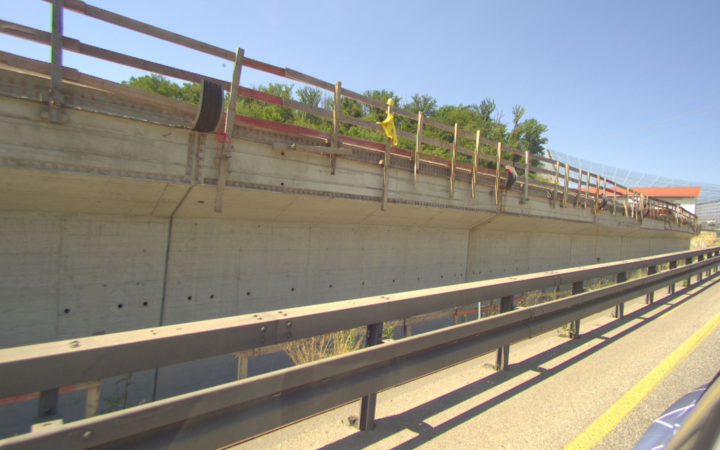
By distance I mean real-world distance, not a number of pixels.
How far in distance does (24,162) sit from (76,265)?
1.88 m

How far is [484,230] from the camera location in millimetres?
14555

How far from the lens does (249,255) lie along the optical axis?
8280mm

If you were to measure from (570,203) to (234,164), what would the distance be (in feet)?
50.9

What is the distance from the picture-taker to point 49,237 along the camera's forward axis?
5992 millimetres

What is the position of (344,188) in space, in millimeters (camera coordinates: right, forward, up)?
(-333, 8624, 759)

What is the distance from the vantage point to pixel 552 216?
16204mm

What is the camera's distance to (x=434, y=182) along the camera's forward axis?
423 inches

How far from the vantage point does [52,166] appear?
17.0 ft

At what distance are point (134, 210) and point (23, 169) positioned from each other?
177 cm

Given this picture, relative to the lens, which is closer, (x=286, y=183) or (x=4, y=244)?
(x=4, y=244)

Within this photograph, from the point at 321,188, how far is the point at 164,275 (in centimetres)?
338

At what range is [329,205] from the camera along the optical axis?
8803 millimetres

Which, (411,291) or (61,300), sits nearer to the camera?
(61,300)

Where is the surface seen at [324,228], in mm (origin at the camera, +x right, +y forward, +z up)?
(-879, 9583, -73)

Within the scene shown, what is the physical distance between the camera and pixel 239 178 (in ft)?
22.8

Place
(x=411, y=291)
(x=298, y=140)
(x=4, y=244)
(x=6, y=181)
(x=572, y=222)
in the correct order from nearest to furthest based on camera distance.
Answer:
1. (x=6, y=181)
2. (x=4, y=244)
3. (x=298, y=140)
4. (x=411, y=291)
5. (x=572, y=222)

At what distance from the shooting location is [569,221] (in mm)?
17696

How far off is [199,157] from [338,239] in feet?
14.0

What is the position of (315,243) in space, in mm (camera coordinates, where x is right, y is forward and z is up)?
(-1080, 9409, -420)

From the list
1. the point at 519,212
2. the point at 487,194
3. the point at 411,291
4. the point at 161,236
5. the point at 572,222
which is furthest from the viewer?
the point at 572,222

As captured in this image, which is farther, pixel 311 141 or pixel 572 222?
pixel 572 222

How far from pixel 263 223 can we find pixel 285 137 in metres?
1.95
